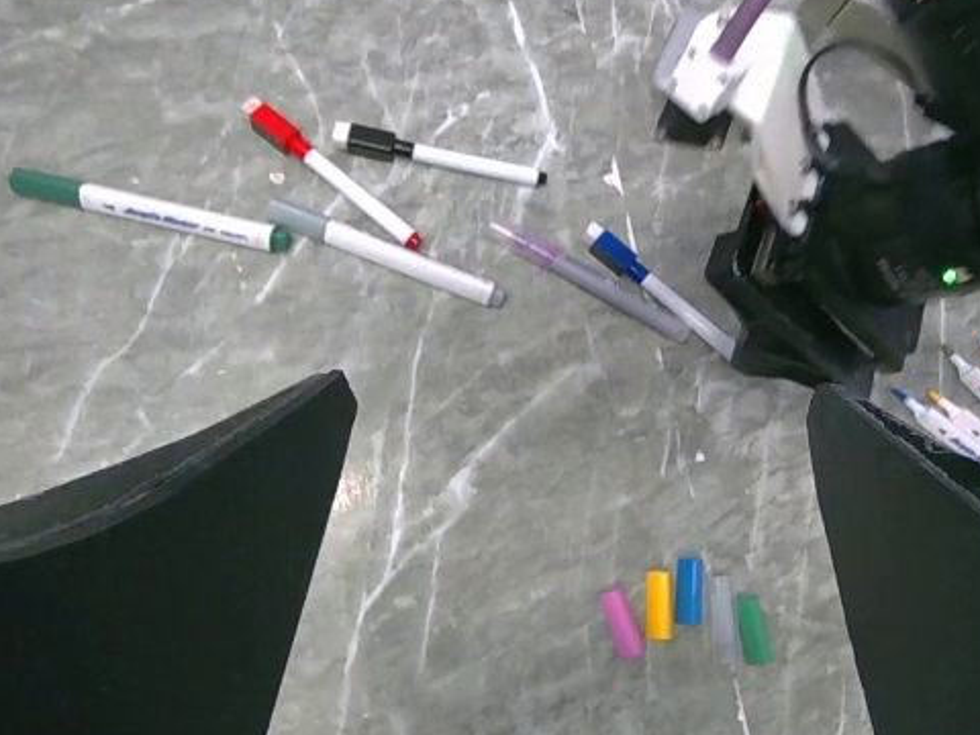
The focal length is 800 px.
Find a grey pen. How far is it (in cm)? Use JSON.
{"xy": [542, 252], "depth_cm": 41.6}
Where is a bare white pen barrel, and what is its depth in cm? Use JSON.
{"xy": [297, 217], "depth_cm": 38.9}
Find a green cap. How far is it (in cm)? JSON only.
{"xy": [33, 184], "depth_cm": 36.4}
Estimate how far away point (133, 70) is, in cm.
39.9
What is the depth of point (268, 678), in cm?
11.5
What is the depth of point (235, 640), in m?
0.10
